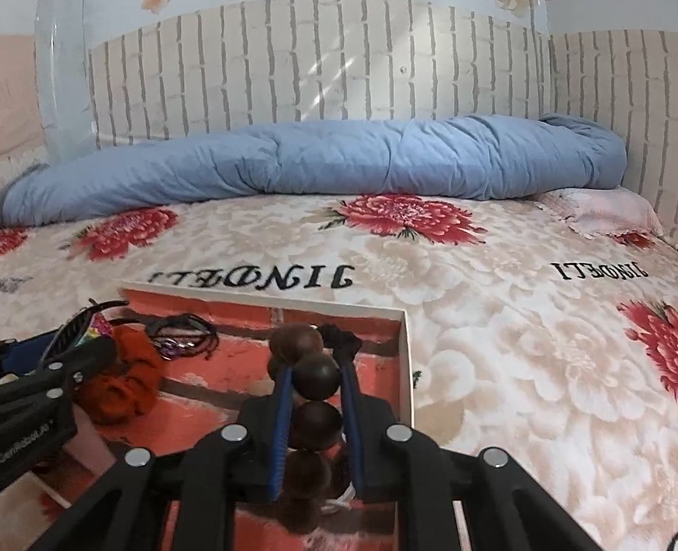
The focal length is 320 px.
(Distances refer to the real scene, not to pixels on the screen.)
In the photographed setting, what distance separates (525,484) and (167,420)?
0.780 ft

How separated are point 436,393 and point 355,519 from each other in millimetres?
122

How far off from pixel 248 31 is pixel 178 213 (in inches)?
28.81

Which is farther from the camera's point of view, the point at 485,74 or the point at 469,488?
the point at 485,74

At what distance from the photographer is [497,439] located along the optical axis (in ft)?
0.631

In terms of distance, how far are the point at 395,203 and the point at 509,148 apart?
340 millimetres

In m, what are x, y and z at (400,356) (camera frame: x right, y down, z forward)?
(0.053, 0.068, 0.264)

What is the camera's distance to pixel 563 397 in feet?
0.701

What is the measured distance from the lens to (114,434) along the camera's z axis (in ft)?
0.586

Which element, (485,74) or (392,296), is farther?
(485,74)

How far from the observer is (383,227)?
53.0 cm

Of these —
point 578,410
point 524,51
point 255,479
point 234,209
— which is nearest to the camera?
point 255,479

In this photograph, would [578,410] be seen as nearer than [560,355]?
Yes

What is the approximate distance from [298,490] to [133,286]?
32.5 centimetres

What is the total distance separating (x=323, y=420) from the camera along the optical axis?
10.4 centimetres

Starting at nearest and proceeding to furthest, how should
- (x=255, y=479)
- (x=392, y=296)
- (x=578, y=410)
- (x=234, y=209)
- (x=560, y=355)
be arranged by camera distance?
(x=255, y=479), (x=578, y=410), (x=560, y=355), (x=392, y=296), (x=234, y=209)

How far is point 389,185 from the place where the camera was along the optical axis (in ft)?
2.242

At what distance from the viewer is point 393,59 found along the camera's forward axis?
91.7 cm

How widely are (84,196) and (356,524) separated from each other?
90.3 cm

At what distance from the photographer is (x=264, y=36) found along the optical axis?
84.7 cm

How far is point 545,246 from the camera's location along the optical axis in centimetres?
48.6

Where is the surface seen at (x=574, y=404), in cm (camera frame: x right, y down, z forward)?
(20.8, 10.7, 20.5)

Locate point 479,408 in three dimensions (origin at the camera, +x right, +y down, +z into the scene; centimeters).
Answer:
(11.2, 10.2, 21.9)
